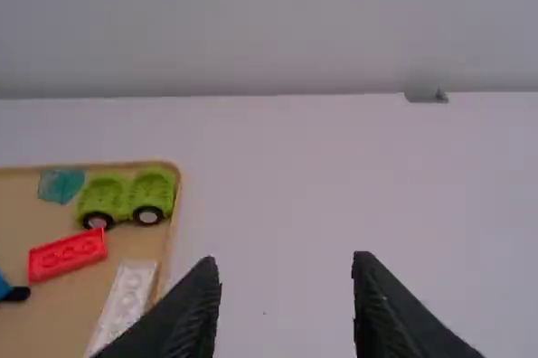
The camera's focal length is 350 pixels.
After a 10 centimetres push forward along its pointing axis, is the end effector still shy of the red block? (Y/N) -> Y
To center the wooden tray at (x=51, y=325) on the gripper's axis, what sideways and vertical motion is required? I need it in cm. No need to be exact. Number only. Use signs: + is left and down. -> 19, 18
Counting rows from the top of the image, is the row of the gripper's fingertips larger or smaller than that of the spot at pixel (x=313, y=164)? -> larger
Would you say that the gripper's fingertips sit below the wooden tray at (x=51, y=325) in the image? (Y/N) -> N
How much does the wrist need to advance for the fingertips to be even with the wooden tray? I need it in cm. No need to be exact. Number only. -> 12
